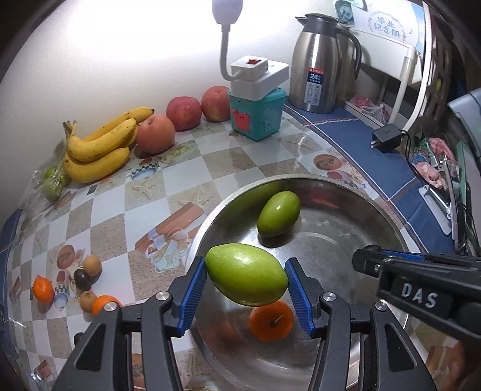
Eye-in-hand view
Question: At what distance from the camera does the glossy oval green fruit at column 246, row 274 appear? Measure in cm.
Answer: Somewhere near 9.9 centimetres.

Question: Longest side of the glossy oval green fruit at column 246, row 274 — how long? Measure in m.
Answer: Maybe 0.054 metres.

